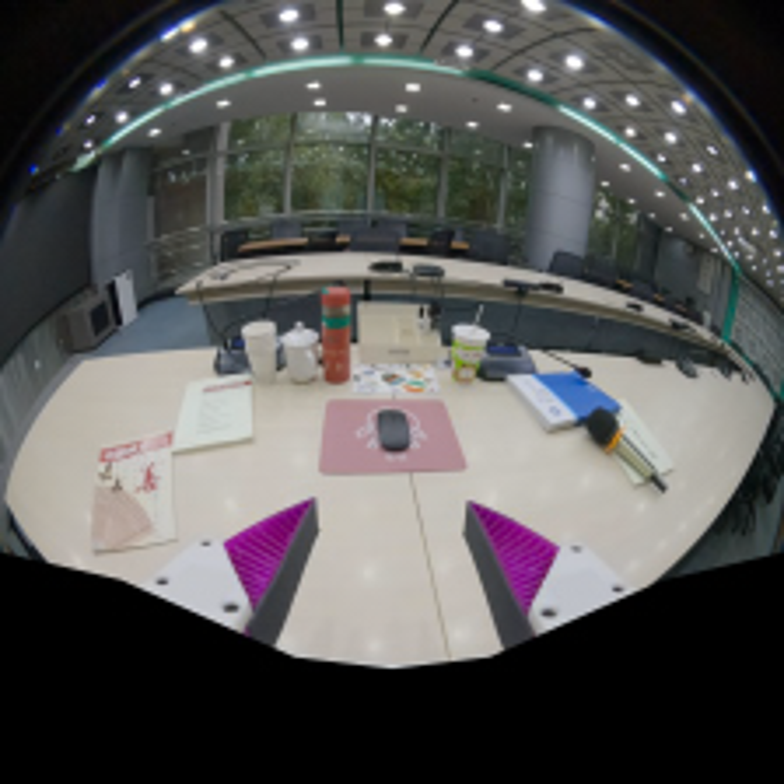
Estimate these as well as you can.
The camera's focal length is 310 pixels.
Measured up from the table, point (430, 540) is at 0.0 inches.
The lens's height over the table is 15.7 inches.
